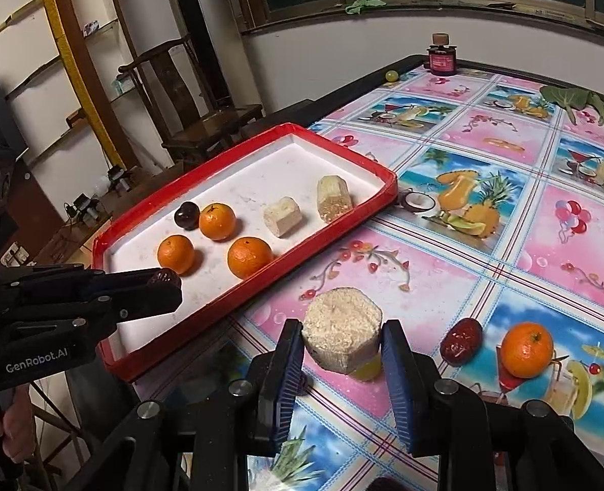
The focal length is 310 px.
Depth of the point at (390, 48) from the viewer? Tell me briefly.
I'd say 1256 mm.
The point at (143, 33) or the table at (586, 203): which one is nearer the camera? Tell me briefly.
The table at (586, 203), it seems.
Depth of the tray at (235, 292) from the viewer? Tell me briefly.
Estimated at 222 mm.
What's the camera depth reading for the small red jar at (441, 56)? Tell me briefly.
The small red jar at (441, 56) sits about 493 mm away.
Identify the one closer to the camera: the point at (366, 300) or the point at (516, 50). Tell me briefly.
Closer: the point at (366, 300)
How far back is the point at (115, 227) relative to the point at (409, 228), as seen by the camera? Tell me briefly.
Estimated 80 mm.
